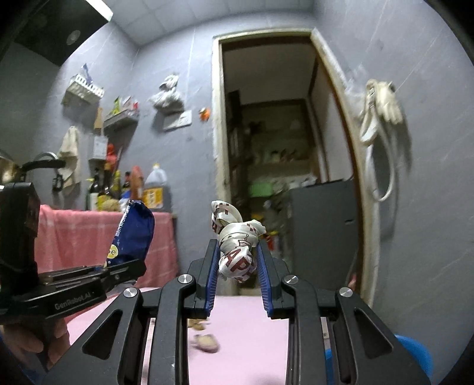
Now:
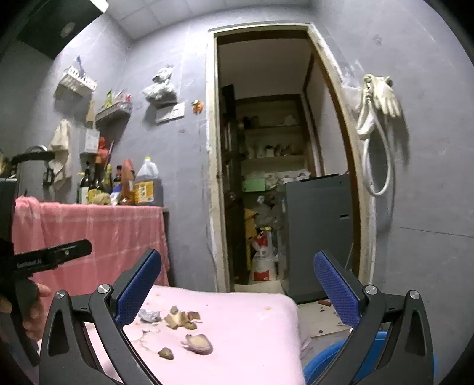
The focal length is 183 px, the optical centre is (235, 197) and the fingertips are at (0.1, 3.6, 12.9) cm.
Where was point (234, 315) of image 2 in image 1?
[240, 317]
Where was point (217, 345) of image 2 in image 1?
[224, 344]
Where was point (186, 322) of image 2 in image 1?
[194, 323]
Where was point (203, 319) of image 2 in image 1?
[211, 320]
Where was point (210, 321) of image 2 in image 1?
[218, 322]
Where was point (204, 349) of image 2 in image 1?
[211, 347]
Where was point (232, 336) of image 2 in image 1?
[237, 336]
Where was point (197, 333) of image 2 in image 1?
[205, 333]
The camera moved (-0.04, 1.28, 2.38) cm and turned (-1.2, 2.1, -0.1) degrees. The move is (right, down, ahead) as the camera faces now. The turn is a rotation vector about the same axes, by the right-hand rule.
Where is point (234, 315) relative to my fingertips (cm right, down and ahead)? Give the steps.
Same point in image 1: (240, 317)
Lens distortion: too large to triangulate
Depth ≈ 30.4 cm
Right of the camera ≈ -0.2 cm
Down from the camera ≈ 23.2 cm
Offset = (right, down, depth) − fingertips = (-0.2, 23.2, 30.4) − (0.1, 3.6, 12.9) = (-0.3, 19.6, 17.5) cm
Between the fingers? no
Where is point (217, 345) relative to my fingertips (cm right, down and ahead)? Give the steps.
Same point in image 1: (224, 344)
Lens distortion: too large to triangulate
Depth ≈ 21.1 cm
Right of the camera ≈ -2.7 cm
Down from the camera ≈ 22.8 cm
Offset = (right, down, depth) − fingertips = (-2.7, 22.8, 21.1) − (0.1, 3.6, 12.9) = (-2.8, 19.2, 8.2) cm
Between the fingers? no
